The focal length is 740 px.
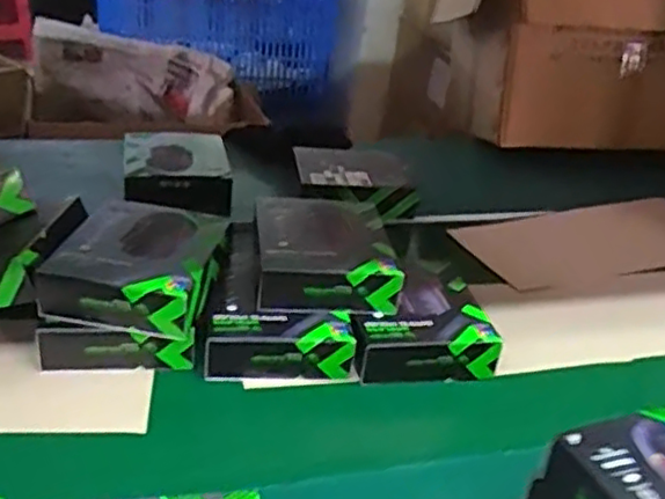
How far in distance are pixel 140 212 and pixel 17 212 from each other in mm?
136

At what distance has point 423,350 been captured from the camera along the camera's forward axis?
0.80m

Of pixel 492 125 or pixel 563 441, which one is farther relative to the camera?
pixel 492 125

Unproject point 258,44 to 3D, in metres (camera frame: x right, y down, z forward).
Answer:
(-0.199, -0.552, 2.008)

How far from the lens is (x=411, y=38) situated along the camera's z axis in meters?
1.92

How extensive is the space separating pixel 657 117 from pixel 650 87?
59mm

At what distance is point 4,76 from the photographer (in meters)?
2.33

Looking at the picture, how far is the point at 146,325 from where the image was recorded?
29.54 inches

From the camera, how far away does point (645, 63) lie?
1368mm

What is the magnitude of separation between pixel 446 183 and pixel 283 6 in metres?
0.75

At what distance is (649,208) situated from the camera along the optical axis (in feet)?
4.03

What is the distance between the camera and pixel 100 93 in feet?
6.06

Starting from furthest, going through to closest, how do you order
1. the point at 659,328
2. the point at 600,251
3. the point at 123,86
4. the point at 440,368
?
the point at 123,86 → the point at 600,251 → the point at 659,328 → the point at 440,368

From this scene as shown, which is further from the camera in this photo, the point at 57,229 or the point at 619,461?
the point at 57,229

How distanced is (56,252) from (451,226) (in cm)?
62.6

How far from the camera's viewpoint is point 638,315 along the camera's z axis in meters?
0.99

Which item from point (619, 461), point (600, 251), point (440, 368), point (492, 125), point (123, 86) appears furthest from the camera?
point (123, 86)

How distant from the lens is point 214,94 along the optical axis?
1.87m

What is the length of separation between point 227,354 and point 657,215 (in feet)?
2.58

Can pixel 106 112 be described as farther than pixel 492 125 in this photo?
Yes

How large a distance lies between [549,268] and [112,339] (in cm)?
65.8

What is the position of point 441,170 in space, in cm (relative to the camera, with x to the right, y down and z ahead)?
(21.7, -15.6, 148.1)

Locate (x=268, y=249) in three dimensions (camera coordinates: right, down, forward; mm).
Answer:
(-73, 0, 844)
